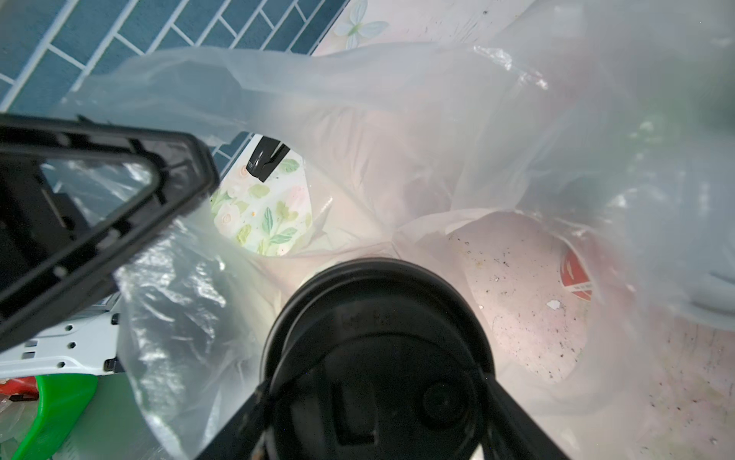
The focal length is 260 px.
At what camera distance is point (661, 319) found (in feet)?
0.817

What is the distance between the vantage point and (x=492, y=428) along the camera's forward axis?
6.9cm

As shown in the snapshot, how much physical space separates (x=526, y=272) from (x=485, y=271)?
44 mm

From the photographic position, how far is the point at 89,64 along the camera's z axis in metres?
0.360

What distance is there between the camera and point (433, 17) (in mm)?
430

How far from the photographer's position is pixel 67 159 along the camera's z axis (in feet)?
0.212

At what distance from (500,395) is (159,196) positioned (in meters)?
0.109

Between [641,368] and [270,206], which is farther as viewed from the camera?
[270,206]

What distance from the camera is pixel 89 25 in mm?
341

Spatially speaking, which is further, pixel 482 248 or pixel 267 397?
pixel 482 248

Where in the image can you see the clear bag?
(397, 119)

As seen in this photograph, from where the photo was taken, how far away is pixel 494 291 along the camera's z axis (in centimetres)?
30.6

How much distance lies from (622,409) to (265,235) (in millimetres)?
503

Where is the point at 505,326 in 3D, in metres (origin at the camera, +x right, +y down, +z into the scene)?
(0.153, 0.094, 0.296)

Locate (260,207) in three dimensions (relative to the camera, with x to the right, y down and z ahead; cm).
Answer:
(-20.4, -5.2, 47.7)

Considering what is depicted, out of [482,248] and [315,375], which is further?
[482,248]

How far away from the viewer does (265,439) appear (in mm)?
68

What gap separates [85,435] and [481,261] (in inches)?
31.00
